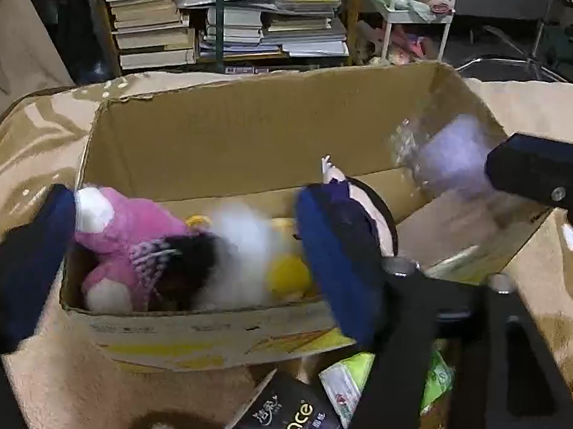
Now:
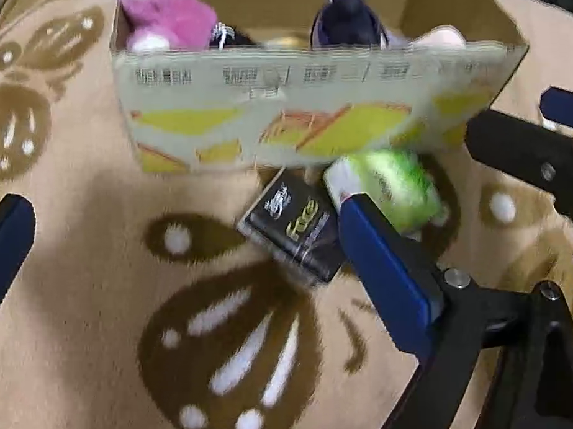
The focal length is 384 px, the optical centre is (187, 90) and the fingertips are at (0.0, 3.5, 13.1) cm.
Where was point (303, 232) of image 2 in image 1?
out of view
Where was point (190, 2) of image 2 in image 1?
[154, 221]
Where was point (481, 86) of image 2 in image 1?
[497, 258]
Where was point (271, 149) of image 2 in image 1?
[260, 355]
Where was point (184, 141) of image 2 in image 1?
[161, 359]
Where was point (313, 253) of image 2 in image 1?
out of view
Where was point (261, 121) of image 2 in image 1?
[244, 345]
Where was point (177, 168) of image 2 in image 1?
[158, 371]
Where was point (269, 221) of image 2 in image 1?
[259, 427]
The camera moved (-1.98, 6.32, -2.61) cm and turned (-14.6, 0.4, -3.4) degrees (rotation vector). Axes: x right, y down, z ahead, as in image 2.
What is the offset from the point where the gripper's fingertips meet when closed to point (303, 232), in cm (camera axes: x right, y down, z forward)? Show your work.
Same point in image 1: out of view, so can't triangulate
Estimated depth: about 19.8 cm
Right of the camera: about 6.5 cm
Down from the camera: about 8.0 cm
Offset = (right, down, depth) - fingertips = (6.5, 8.0, 19.8) - (0.0, 3.5, 13.1) = (6.5, 4.5, 6.7) cm
If I closed now, would that point be between the fingertips? no
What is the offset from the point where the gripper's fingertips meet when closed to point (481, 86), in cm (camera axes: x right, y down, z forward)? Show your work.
Same point in image 1: (497, 258)
Lens distortion: too large to triangulate
Estimated depth: about 18.4 cm
Right of the camera: about 18.0 cm
Down from the camera: about -0.2 cm
Offset = (right, down, depth) - fingertips = (18.0, -0.2, 18.4) - (0.0, 3.5, 13.1) = (18.0, -3.7, 5.3) cm
If I closed now, would that point be between the fingertips? no
